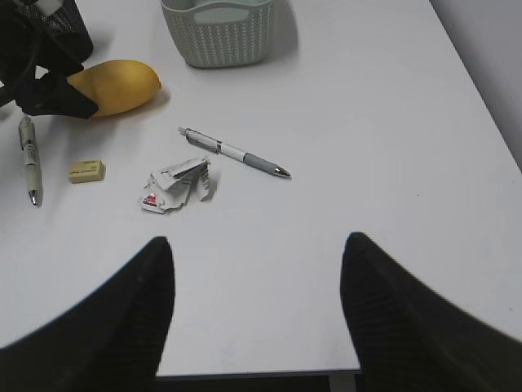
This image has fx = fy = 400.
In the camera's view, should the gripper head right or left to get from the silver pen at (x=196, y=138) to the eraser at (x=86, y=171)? left
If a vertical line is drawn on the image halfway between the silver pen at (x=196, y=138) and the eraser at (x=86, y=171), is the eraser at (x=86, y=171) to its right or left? left
